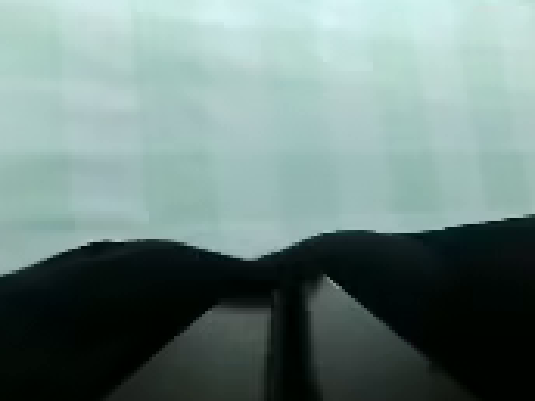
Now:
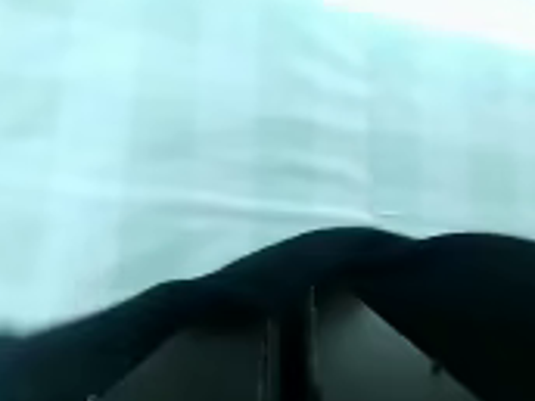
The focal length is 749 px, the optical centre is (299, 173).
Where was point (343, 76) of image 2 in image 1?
[99, 85]
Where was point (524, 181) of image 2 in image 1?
[345, 186]
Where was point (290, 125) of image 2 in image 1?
[28, 163]
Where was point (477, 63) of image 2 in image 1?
[277, 46]
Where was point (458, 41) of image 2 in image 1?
[251, 21]
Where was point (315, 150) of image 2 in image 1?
[67, 191]
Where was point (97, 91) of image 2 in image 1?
out of view
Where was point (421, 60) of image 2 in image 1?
[204, 51]
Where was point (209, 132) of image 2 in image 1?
out of view
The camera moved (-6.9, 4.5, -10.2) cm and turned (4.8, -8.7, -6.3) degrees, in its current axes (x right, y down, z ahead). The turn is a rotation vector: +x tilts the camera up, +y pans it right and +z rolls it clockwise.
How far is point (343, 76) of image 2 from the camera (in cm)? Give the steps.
Same point in image 1: (99, 85)
Lens distortion: small
With the camera's turn undone = (99, 85) rotated by (-4.8, 8.7, 6.3) degrees = (225, 135)
Parallax in x = 225 - 343 = -118 px
Pixels from centre = 225 - 299 = -74 px
Depth = (focal length · move right - pixels from centre · move ahead) / parallax = (749 · (-6.9) - (-74) · (-10.2)) / (-118) = (-5168.1 - 754.8) / (-118) = -5922.9 / (-118) = 50.2 cm
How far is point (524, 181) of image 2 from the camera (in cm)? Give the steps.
Same point in image 1: (345, 186)
Lens distortion: small
With the camera's turn undone = (345, 186) rotated by (-4.8, 8.7, 6.3) degrees = (456, 261)
Parallax in y = 261 - 181 = 80 px
Pixels from centre = 261 - 173 = 88 px
Depth = (focal length · move down - pixels from centre · move ahead) / parallax = (749 · 4.5 - 88 · (-10.2)) / 80 = (3370.5 - (-897.6)) / 80 = 4268.1 / 80 = 53.4 cm
